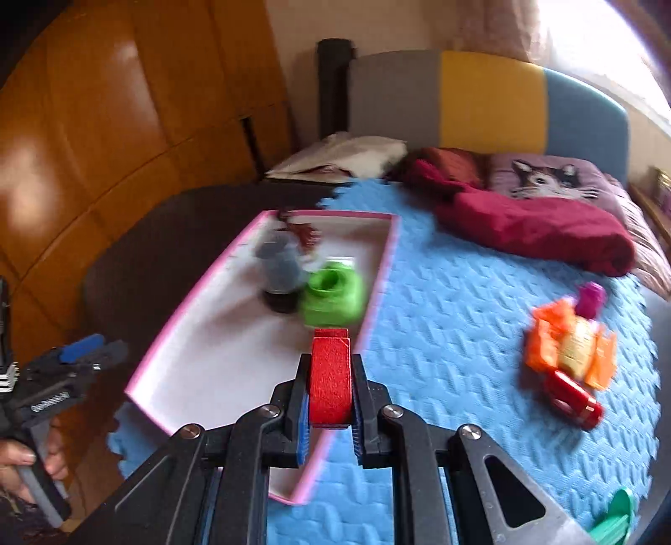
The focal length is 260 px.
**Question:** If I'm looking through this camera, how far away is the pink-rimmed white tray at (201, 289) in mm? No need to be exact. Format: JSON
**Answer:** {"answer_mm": 264}

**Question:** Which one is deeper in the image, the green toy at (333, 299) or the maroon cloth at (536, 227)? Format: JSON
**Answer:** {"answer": "maroon cloth"}

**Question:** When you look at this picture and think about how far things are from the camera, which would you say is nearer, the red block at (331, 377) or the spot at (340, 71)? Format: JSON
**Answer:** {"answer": "red block at (331, 377)"}

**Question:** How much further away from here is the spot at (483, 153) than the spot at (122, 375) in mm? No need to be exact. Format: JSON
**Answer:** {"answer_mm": 422}

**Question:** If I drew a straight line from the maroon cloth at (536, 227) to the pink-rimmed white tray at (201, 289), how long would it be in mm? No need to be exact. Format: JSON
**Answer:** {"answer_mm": 408}

